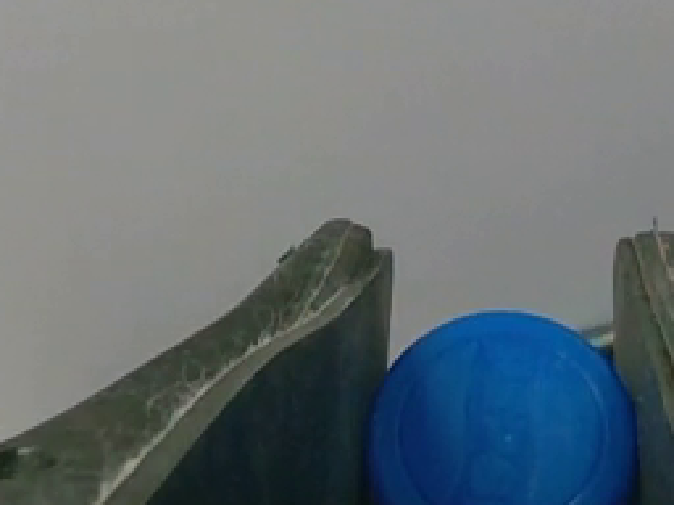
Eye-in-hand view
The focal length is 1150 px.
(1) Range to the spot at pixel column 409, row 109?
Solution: 315 mm.
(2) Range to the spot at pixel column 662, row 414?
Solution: 98 mm.
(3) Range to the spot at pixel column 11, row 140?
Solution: 337 mm.
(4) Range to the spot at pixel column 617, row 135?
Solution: 308 mm.
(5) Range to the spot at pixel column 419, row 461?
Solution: 118 mm.
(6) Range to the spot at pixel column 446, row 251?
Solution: 334 mm.
